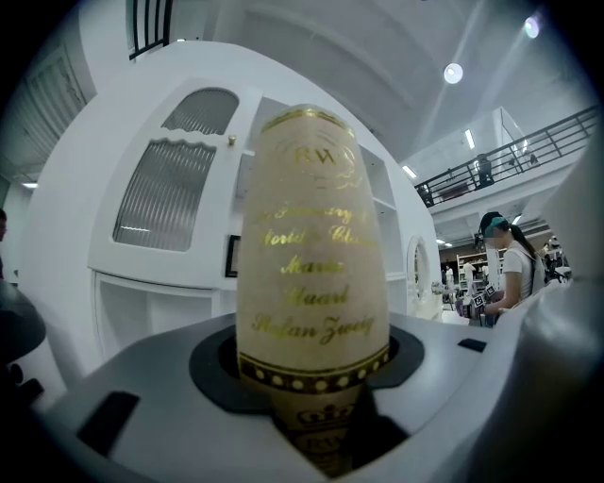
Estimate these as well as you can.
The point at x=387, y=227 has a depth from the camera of 65.1 cm.
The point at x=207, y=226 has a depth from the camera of 23.7 cm.
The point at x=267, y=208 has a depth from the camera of 6.6 cm.
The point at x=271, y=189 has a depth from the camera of 6.8 cm.
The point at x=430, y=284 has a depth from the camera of 119.9 cm.
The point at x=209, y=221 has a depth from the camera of 24.1 cm.
